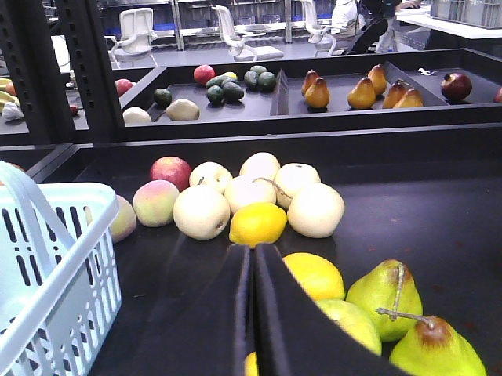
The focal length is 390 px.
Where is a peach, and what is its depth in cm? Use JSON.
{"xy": [154, 199], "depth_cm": 61.7}
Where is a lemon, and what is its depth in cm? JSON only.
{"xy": [259, 222], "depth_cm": 54.3}
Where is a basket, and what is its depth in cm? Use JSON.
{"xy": [60, 291], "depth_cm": 30.5}
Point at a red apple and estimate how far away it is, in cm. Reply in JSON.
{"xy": [456, 85], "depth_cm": 108.4}
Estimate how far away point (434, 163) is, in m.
0.785
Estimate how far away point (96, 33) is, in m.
0.777
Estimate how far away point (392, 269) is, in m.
0.389
